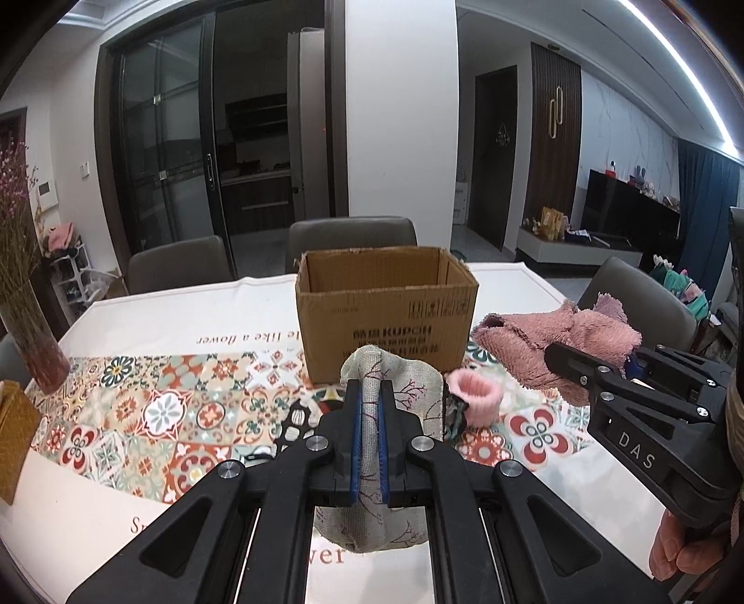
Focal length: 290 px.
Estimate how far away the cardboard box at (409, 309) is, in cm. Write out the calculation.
Physical size ~ 22.3 cm
Edges: (299, 318), (474, 305)
Size in the image = sqrt((474 - 299)**2 + (318 - 305)**2) = 175 px
Distance from the camera = focal length * physical size / size in the image = 290 * 22.3 / 175 = 37.0 cm
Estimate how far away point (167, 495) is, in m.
0.23
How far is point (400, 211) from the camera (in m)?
1.47
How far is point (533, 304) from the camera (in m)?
0.59
